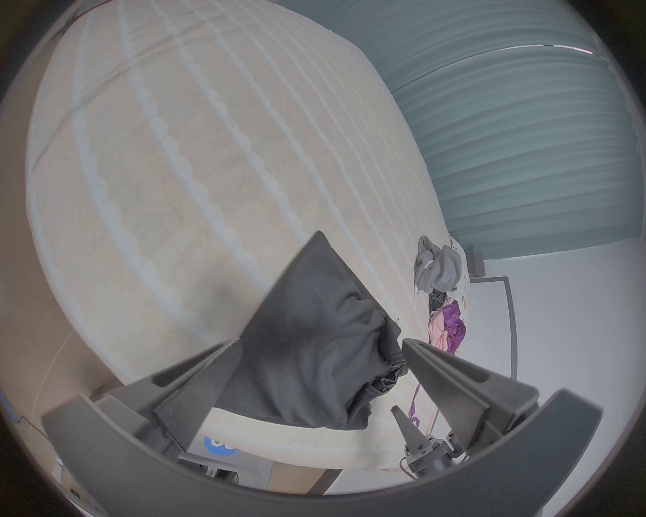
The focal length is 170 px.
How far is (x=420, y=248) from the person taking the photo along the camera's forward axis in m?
0.529

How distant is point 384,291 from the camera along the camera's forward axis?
0.339 m

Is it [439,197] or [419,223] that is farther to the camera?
[439,197]

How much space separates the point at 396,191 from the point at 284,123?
36.0cm

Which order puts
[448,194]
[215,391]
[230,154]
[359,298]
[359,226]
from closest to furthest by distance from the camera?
[215,391], [230,154], [359,298], [359,226], [448,194]

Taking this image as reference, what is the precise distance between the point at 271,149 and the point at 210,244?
141 millimetres

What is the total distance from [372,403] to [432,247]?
1.654 ft

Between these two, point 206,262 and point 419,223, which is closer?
point 206,262

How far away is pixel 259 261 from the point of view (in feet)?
0.571

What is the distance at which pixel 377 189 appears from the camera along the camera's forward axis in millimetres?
373

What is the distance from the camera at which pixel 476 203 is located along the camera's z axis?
1.136m

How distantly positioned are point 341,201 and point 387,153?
332 millimetres

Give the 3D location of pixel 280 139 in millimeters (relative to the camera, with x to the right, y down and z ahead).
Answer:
(-57, -162, 205)

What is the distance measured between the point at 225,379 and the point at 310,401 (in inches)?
5.92

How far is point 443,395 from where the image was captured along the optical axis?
5.0cm

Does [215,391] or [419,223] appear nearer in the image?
[215,391]

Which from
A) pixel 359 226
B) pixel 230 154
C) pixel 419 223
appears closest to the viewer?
pixel 230 154

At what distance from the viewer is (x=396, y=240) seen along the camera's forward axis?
0.407 m

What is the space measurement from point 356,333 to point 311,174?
239 mm

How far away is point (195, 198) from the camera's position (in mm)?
134

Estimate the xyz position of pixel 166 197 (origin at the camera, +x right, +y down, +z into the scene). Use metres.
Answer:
(-0.135, -0.053, 0.115)

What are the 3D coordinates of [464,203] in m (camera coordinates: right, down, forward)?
(1.228, -0.475, 1.206)

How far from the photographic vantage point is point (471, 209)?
3.920 ft
